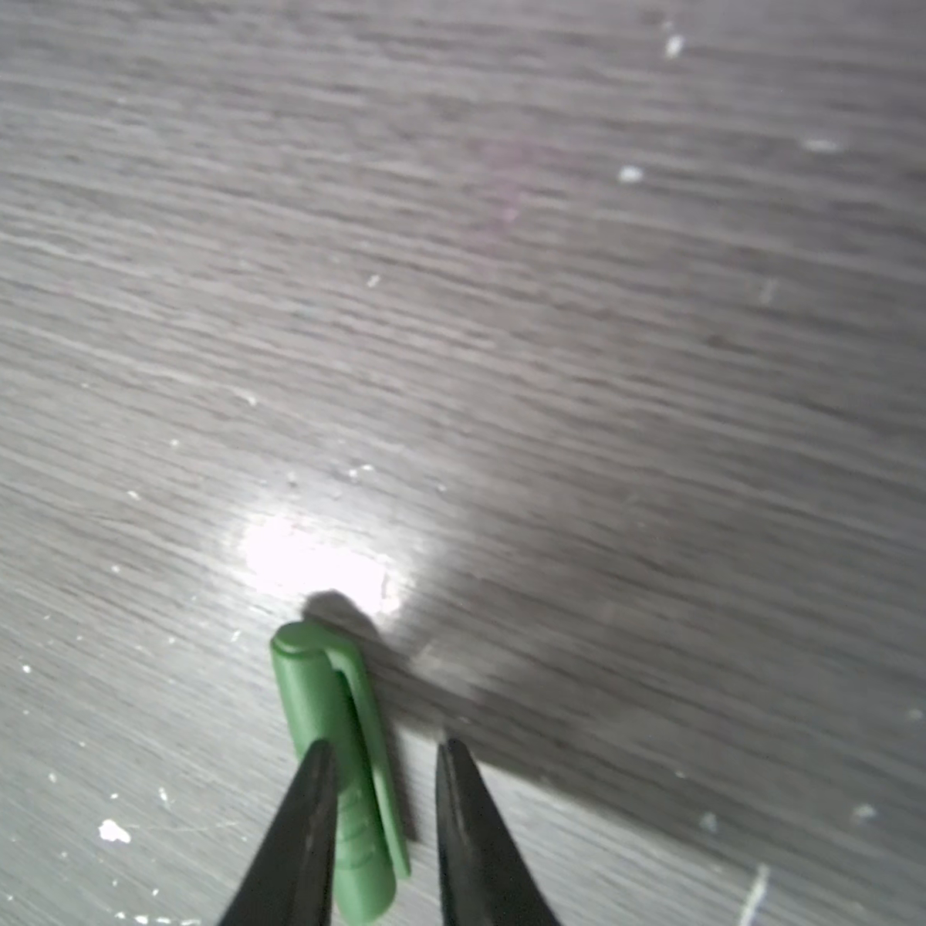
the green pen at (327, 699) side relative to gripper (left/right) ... left
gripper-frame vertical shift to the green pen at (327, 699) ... 6 mm up
